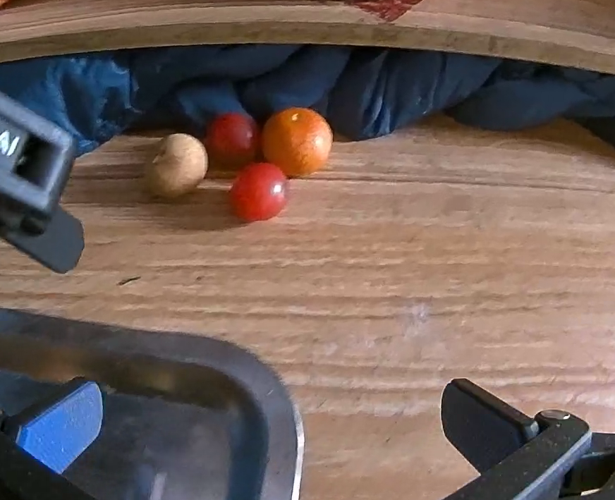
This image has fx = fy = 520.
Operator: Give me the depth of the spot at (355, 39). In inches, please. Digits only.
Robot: 8.5
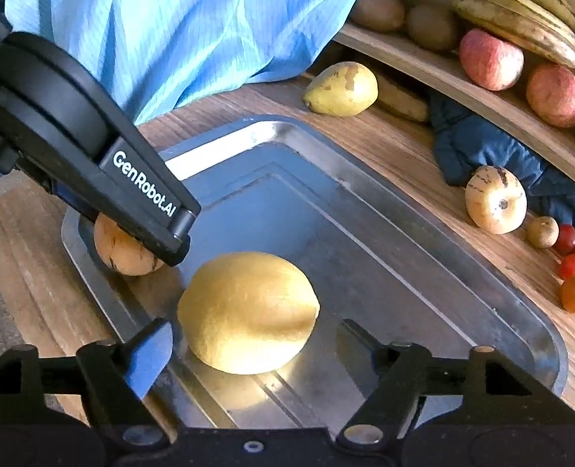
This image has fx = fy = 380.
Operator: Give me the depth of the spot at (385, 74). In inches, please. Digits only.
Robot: 13.9
